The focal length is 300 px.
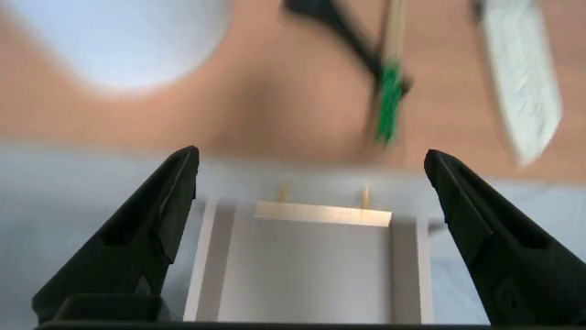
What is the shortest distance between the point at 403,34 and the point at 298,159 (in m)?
0.167

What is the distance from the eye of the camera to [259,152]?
0.769 feet

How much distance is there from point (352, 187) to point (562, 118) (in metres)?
0.188

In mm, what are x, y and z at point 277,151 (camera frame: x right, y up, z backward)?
(-10, 10, -235)

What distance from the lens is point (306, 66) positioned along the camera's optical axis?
0.882 feet

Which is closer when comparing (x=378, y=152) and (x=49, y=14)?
(x=49, y=14)

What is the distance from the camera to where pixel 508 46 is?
261 millimetres

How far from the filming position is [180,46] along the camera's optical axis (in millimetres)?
224

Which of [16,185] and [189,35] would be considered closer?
[189,35]

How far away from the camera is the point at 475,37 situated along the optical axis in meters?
0.278

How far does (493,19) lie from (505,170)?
145 millimetres

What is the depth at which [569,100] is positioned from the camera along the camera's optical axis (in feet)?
0.823

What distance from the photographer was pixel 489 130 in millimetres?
237

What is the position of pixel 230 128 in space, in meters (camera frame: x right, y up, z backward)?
(-0.049, 0.029, -0.243)

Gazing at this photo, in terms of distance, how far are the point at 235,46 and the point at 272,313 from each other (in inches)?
18.82

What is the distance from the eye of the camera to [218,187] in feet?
1.152

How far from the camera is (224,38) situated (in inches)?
11.19

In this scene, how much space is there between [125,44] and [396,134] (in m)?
0.206

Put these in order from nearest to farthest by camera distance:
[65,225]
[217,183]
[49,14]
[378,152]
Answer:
[49,14] < [378,152] < [217,183] < [65,225]

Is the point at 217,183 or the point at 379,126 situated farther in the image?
the point at 217,183

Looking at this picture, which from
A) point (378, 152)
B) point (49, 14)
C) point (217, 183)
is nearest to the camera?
point (49, 14)

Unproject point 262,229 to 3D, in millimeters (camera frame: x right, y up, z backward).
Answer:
(-57, -133, -609)

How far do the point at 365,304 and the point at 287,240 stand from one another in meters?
0.187
